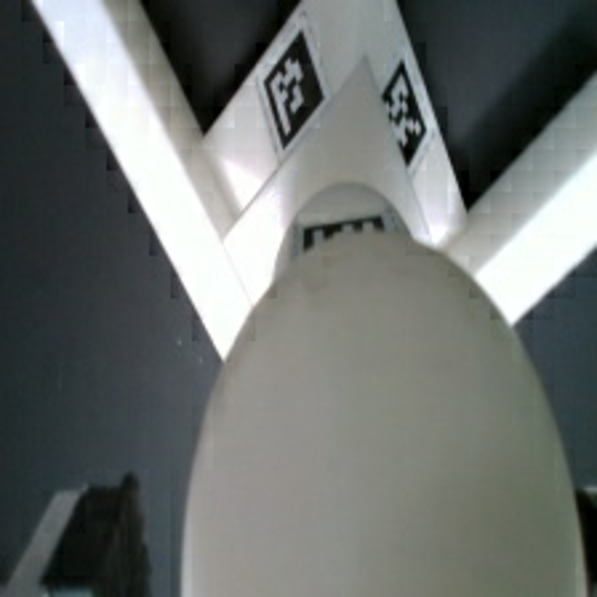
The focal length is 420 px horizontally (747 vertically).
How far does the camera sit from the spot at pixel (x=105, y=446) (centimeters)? 23.7 cm.
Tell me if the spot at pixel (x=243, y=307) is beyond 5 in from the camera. Yep.
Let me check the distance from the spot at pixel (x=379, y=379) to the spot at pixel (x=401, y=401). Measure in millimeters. 4 mm.
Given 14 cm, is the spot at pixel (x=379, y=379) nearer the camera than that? Yep.
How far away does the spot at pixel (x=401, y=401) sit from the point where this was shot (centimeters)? 6.2 cm.
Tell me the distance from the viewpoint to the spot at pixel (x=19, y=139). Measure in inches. 7.7 in.
